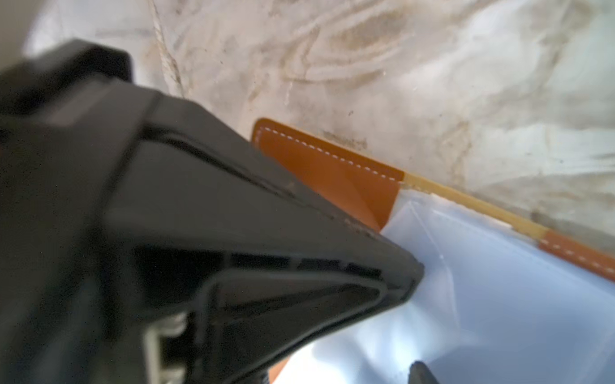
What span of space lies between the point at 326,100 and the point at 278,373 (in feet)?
0.373

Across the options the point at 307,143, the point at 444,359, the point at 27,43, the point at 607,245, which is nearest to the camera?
the point at 607,245

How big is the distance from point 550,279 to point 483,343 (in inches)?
1.08

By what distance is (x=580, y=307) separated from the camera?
0.076 m

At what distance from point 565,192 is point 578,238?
13 mm

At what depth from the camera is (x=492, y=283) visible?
0.289 ft

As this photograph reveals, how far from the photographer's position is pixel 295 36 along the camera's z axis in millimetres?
124

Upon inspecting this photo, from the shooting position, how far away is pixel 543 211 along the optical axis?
8.3cm

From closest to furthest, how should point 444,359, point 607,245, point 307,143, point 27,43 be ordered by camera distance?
point 607,245 → point 444,359 → point 307,143 → point 27,43

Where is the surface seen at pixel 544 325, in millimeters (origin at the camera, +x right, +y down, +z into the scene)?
(70, 37, 81)

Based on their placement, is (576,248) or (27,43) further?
(27,43)

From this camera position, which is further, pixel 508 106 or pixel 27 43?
pixel 27 43

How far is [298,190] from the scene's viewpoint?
74mm

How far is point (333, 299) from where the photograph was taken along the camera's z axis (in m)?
0.087

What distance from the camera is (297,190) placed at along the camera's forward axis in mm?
74

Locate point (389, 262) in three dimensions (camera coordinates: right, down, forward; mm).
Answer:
(22, 18, 79)

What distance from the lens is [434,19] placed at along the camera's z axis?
9.7 centimetres

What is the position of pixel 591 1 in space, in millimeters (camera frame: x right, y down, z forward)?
(77, -48, 76)

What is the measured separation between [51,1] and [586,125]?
289mm

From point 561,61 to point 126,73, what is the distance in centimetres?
12.5

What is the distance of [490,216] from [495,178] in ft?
0.038

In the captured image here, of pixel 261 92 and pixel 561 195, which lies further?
pixel 261 92

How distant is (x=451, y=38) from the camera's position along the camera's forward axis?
9.4 centimetres
